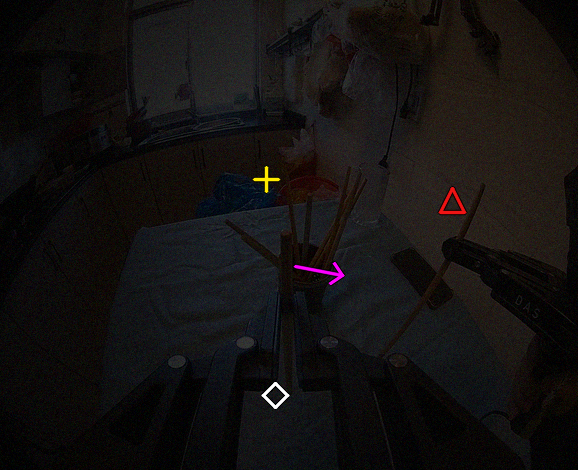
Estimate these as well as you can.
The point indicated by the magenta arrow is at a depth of 0.428m.
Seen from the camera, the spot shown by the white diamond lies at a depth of 0.250m.
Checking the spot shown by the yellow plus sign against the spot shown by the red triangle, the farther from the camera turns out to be the spot shown by the yellow plus sign.
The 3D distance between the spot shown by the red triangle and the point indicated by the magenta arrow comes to 0.382m.
